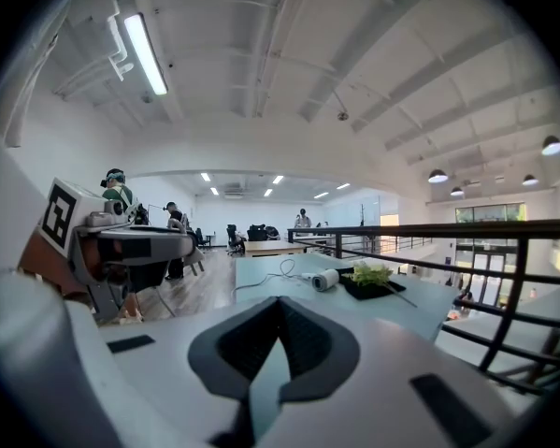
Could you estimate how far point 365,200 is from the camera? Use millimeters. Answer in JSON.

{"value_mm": 5153}

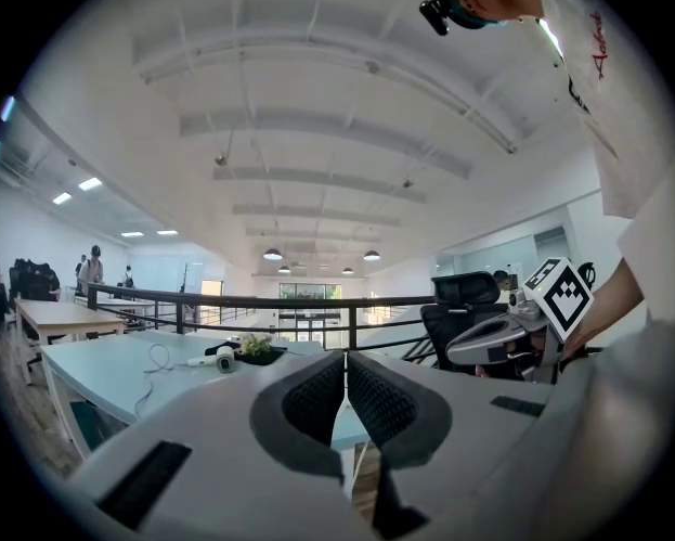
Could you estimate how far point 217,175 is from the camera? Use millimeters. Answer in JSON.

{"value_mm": 3019}

